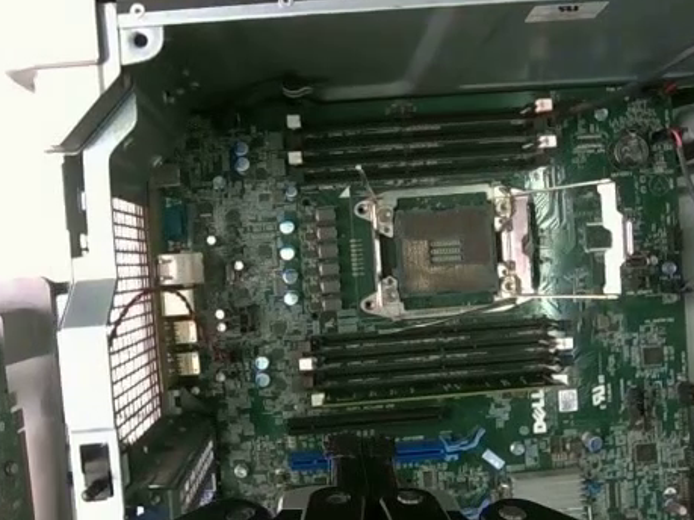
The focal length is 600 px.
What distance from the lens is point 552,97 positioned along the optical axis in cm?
34.6

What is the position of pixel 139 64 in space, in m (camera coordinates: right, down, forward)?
(-0.071, -0.067, 0.202)

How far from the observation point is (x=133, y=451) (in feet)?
0.844

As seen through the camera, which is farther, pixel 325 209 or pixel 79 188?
pixel 325 209

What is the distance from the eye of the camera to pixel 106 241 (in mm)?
212

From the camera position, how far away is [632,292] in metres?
0.358

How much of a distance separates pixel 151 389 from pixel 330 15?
7.74 inches

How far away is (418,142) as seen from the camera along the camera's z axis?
35.2cm

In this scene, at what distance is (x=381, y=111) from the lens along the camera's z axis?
1.151ft

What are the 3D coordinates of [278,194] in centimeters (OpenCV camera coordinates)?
(-4.0, -3.8, 34.9)

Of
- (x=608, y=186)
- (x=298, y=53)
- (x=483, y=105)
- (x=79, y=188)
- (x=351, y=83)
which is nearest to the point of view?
(x=79, y=188)

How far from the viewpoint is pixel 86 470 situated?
0.197 m

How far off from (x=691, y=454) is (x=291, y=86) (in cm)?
32.3

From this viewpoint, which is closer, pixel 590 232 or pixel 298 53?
pixel 298 53

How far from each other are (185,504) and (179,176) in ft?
0.555

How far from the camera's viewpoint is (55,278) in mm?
360

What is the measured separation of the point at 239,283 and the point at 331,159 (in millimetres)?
90

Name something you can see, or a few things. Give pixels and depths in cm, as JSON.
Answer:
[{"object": "board", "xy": [635, 359], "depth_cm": 36.0}]
